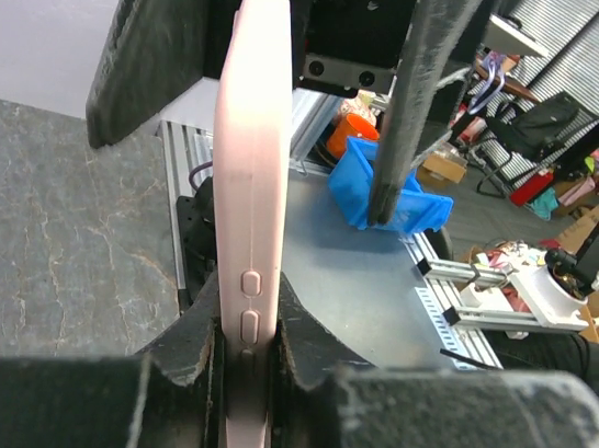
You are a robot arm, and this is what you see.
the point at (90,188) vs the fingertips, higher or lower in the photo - higher
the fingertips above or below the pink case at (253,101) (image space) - below
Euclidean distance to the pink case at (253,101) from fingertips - 3.5 in
